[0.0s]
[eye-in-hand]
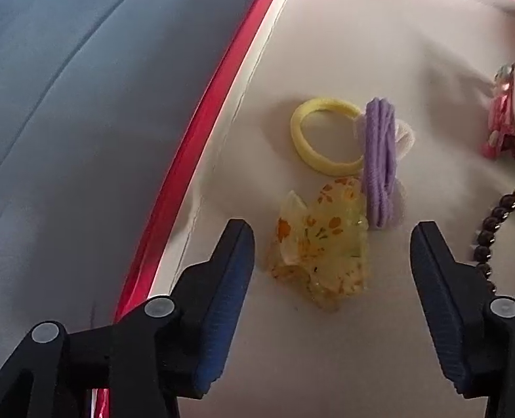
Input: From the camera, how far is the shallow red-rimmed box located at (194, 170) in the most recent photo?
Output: Estimated at 14.3 centimetres.
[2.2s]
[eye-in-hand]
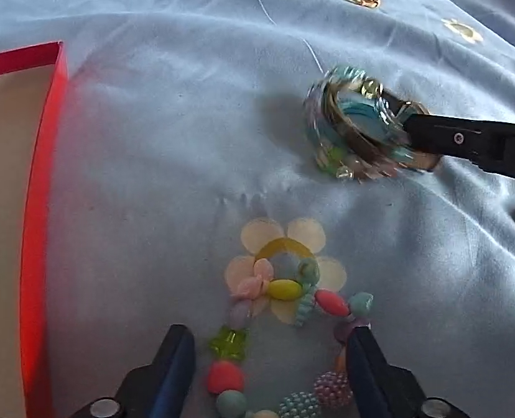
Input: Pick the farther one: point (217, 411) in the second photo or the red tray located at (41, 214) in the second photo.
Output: The red tray located at (41, 214) in the second photo is the farther one.
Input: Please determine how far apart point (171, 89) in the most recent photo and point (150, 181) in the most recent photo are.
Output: Around 6.4 centimetres, point to point.
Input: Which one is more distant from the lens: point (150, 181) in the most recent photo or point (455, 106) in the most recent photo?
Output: Point (455, 106) in the most recent photo is the farther one.
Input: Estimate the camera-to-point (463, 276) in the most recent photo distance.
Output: Close to 14.6 centimetres.
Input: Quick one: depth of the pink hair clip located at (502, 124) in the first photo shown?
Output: I'd estimate 16.3 centimetres.
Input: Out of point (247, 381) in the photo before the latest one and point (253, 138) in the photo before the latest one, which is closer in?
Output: The nearer one is point (247, 381) in the photo before the latest one.
